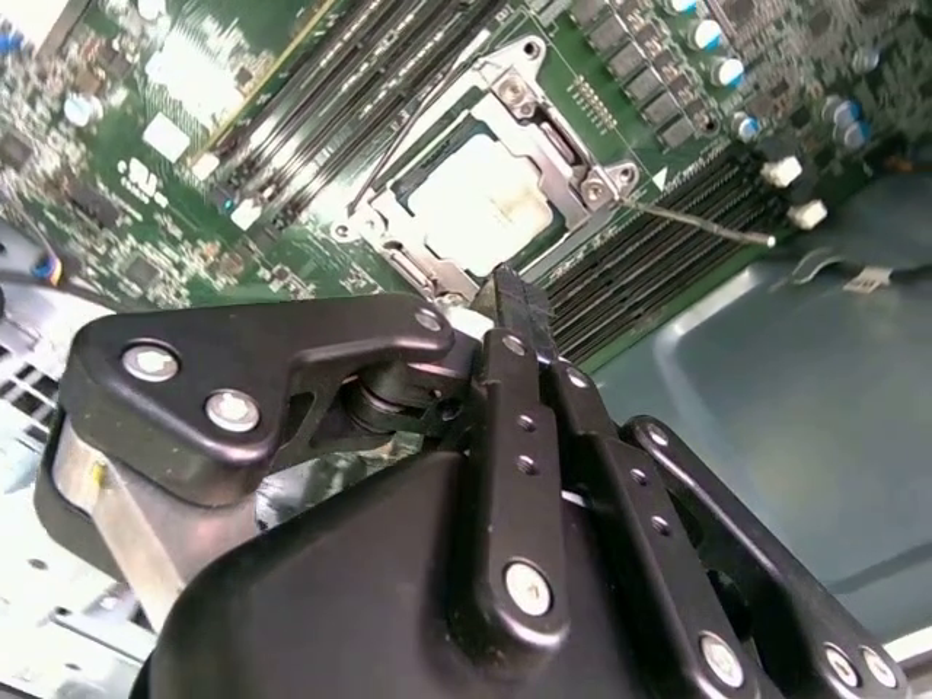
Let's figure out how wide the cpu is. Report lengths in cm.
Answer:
around 4.7 centimeters
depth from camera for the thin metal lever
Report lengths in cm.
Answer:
around 21.7 centimeters
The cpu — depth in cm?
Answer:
around 21.0 centimeters
